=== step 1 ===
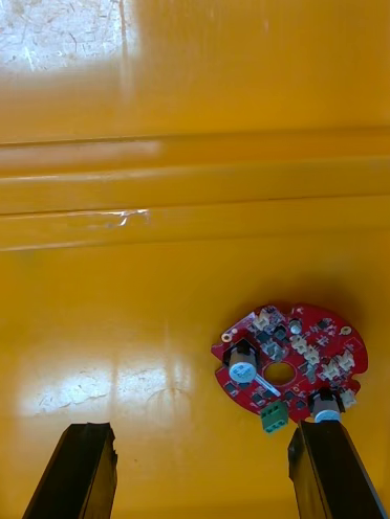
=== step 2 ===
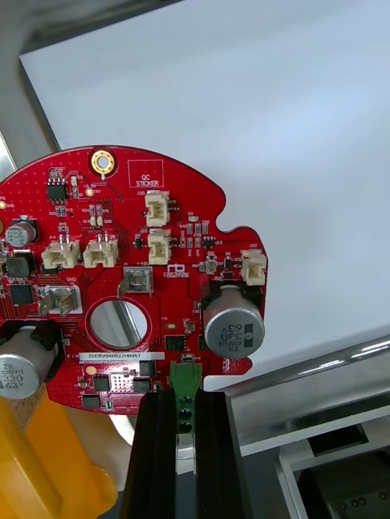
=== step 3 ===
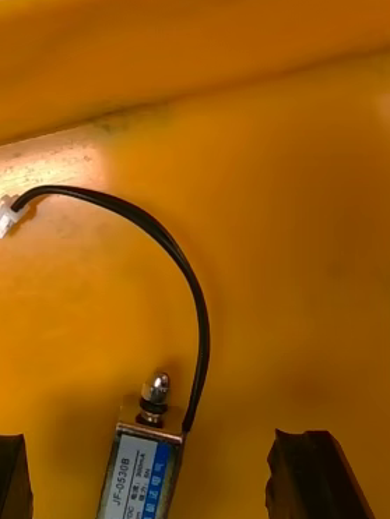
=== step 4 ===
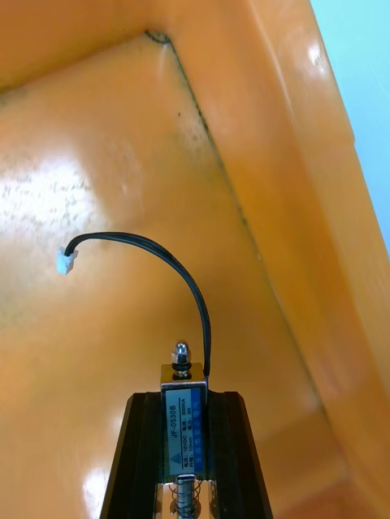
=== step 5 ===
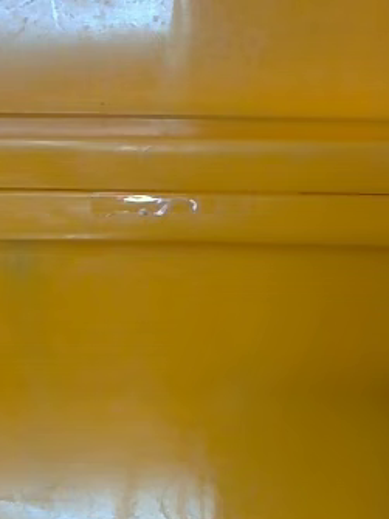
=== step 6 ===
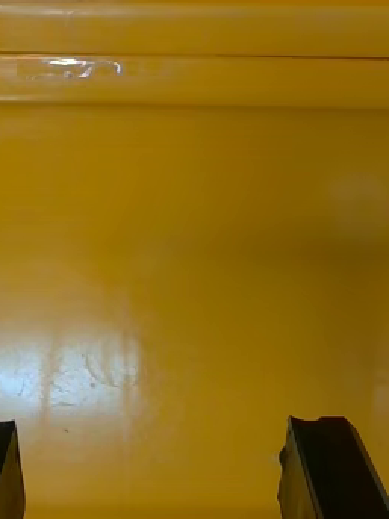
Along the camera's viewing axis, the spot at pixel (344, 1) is 18.6 centimeters out.
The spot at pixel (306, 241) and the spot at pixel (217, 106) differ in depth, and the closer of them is the spot at pixel (217, 106).
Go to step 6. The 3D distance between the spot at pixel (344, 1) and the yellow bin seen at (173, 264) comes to 13.4 centimeters.
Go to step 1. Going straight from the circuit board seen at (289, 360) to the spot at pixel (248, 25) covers 18.6 centimeters.
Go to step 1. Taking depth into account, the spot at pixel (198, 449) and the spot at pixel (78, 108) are 23.2 centimeters apart.
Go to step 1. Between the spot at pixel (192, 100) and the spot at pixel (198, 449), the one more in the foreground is the spot at pixel (192, 100).
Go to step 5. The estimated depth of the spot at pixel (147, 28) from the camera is 23.1 centimeters.
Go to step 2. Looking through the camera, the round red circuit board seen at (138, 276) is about 9.8 centimeters away.
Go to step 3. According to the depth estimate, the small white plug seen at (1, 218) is 11.2 centimeters from the camera.
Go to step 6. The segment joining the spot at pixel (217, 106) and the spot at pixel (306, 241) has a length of 10.7 centimeters.
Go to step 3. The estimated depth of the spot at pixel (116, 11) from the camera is 5.9 centimeters.
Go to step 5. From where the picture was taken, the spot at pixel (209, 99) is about 23.5 centimeters away.
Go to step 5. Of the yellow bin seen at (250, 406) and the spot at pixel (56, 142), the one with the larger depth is the yellow bin seen at (250, 406).
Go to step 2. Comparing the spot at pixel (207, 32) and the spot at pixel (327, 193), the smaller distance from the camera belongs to the spot at pixel (207, 32).
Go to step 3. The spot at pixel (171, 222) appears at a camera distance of 12.1 centimeters.
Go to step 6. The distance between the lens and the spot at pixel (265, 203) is 26.0 centimeters.
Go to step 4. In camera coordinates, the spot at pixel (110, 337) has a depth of 15.8 centimeters.
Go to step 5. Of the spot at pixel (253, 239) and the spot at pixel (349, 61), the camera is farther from the spot at pixel (349, 61).
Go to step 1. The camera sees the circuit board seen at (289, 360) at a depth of 25.0 centimeters.
